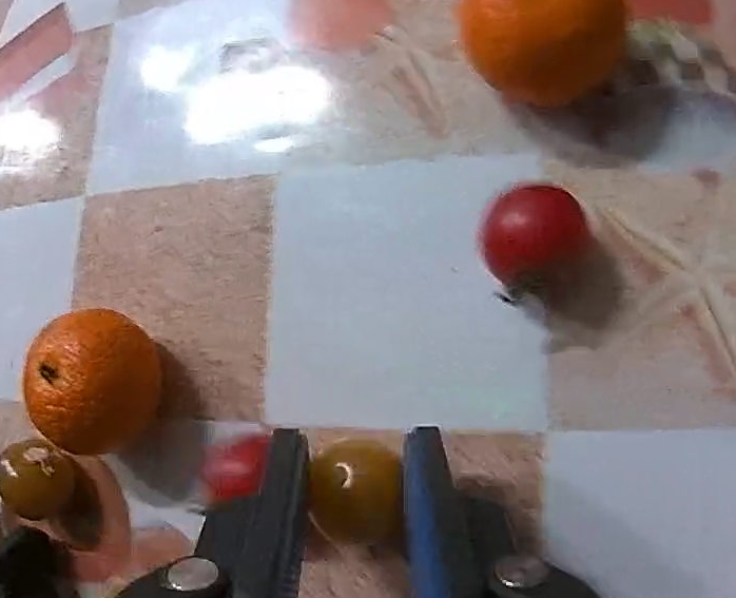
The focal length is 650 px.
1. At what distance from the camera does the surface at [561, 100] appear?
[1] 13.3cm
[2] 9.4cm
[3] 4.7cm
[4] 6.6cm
1
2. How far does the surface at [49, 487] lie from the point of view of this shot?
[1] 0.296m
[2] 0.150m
2
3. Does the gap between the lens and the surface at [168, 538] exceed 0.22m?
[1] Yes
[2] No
2
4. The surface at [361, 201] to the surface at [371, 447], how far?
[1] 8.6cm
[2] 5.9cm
2
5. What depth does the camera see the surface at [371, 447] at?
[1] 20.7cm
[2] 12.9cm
2
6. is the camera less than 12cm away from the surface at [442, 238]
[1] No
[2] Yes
1
